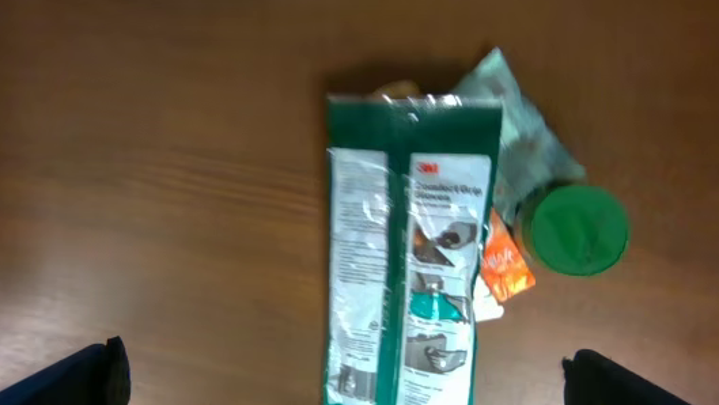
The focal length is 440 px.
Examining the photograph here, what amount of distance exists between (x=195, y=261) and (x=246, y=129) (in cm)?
14.5

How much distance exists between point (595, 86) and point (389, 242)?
228 mm

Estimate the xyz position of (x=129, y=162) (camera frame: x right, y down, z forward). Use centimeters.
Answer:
(-24.5, -4.3, 45.7)

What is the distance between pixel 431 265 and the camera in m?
0.357

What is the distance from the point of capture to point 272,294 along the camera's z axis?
0.434 meters

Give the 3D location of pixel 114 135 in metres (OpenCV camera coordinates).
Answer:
(-0.263, -0.072, 0.459)

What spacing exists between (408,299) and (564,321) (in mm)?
146

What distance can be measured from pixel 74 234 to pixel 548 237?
47.1cm

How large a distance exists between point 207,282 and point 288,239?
9.8cm

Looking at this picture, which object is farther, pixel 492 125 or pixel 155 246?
pixel 155 246

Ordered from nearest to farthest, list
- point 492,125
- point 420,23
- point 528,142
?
point 492,125
point 528,142
point 420,23

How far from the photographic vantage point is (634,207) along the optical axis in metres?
0.392

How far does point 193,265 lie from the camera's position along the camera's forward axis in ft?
1.461

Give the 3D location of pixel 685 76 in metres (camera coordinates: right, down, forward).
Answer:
(0.276, -0.106, 0.389)

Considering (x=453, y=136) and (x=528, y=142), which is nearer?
(x=453, y=136)

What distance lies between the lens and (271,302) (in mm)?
433

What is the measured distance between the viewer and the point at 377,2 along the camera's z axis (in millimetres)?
424

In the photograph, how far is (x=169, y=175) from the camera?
45.0 cm

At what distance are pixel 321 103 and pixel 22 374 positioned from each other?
0.453 meters

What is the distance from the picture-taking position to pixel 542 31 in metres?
0.404

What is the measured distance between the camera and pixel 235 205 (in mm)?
440

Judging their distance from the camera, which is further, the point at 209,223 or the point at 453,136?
the point at 209,223

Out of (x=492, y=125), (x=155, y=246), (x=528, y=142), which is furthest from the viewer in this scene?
(x=155, y=246)
